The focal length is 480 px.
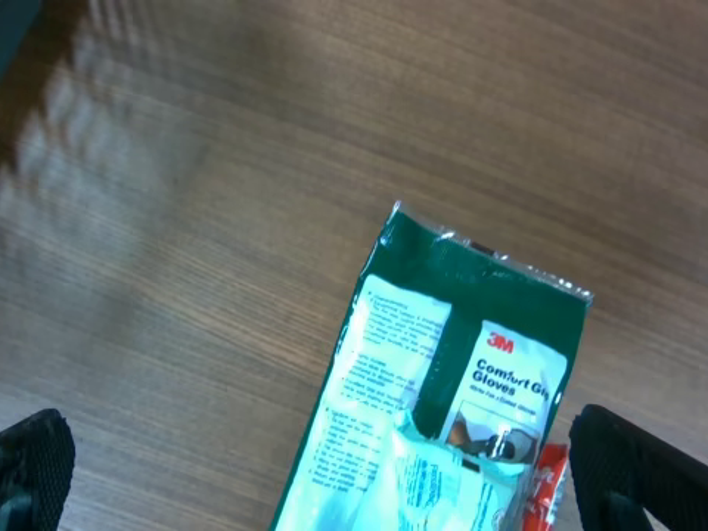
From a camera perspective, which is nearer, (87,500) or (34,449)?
(34,449)

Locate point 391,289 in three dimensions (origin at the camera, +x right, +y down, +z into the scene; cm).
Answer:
(2.1, 1.4, 27.5)

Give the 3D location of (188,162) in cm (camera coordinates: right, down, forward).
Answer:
(-10.0, -6.2, 28.2)

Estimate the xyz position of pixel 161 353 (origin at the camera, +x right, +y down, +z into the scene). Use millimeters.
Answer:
(-108, 49, 261)

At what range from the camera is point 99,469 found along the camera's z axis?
246 millimetres

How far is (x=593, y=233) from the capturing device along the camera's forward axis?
1.030ft

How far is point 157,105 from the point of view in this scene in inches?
11.22

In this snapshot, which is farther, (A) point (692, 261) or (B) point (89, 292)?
(A) point (692, 261)

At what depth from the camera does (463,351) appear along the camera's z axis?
273 mm

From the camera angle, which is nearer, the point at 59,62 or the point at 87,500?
the point at 87,500

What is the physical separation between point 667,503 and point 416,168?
0.839 ft

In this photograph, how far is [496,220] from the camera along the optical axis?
305 mm

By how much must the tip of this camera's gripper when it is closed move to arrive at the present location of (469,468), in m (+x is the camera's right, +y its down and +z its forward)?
(0.063, 0.065, 0.141)

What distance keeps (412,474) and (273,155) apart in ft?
0.634

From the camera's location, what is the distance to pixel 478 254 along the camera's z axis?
0.289m

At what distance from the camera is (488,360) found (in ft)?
0.898

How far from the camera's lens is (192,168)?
282mm

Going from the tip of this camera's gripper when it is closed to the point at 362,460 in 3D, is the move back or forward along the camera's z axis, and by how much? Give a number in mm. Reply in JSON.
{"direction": "forward", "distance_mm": 156}

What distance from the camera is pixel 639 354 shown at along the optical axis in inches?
11.98

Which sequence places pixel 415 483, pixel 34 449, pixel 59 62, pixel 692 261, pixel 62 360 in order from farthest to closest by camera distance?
pixel 692 261 > pixel 59 62 > pixel 62 360 > pixel 415 483 > pixel 34 449

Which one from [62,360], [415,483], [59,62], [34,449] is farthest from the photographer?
[59,62]

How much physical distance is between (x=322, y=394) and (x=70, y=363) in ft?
0.459

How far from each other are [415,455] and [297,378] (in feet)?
0.254

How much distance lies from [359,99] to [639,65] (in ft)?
0.658

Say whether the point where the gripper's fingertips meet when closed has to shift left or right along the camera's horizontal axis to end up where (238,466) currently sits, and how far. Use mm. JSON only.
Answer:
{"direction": "left", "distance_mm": 56}

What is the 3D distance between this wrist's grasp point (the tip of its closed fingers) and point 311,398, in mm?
180

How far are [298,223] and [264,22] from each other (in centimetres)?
13.5
